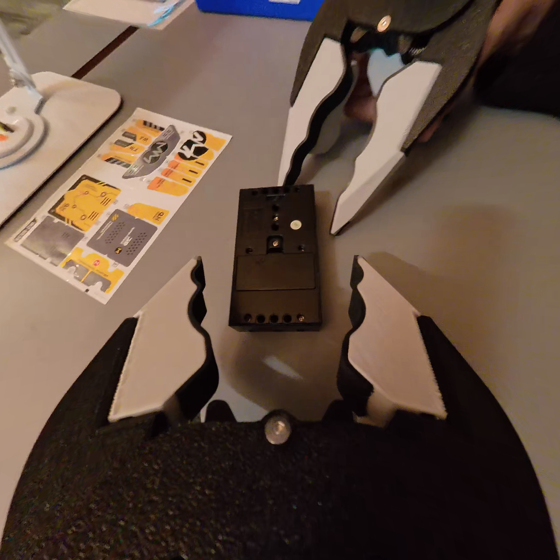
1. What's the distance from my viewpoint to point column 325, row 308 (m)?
0.164 m
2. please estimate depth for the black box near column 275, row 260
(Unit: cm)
15.4 cm
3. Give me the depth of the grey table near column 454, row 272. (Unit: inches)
6.5 in
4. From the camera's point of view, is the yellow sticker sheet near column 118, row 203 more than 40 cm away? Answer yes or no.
no
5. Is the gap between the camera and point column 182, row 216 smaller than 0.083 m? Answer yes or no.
no
